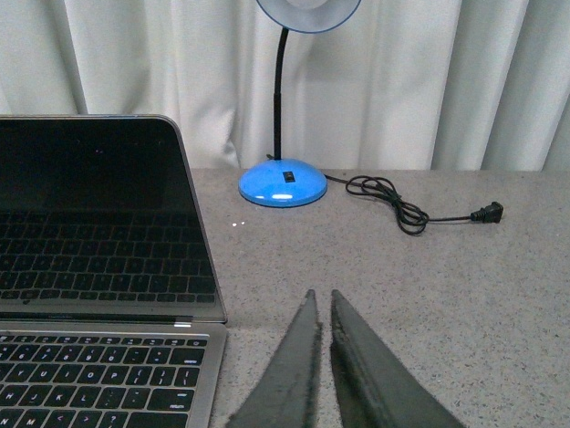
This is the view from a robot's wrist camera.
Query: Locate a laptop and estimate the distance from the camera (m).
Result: 94,268, 0.287 m
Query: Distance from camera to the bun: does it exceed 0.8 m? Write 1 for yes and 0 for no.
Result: This photo doesn't show any bun.
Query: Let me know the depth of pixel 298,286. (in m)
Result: 0.394 m.
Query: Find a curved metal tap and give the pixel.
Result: I can't find the curved metal tap in this picture.
